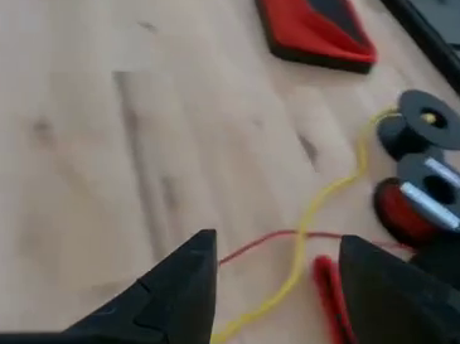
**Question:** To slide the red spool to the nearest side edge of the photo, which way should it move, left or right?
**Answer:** Right.

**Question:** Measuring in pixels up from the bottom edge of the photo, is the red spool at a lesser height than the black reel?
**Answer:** Yes.

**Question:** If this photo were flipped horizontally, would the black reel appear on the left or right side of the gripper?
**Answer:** Left.

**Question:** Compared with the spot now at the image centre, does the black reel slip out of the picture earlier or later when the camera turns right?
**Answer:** Later.

